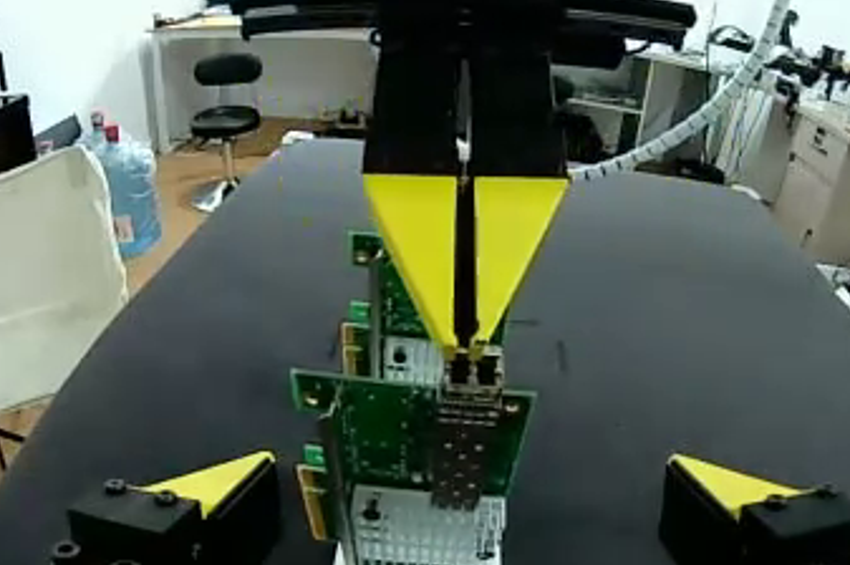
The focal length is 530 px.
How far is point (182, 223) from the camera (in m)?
1.98
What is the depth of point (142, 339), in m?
0.34
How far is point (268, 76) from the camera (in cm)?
289.5
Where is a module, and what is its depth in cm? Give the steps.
Pixel: (407, 470)
Edges: (294, 392), (519, 446)
Size in pixels = sqrt((519 - 294)^2 + (446 - 392)^2) = 231 px
Real size ≈ 6.5 cm
Distance = focal length * real size / size in pixels = 530 * 6.5 / 231 = 14.9 cm
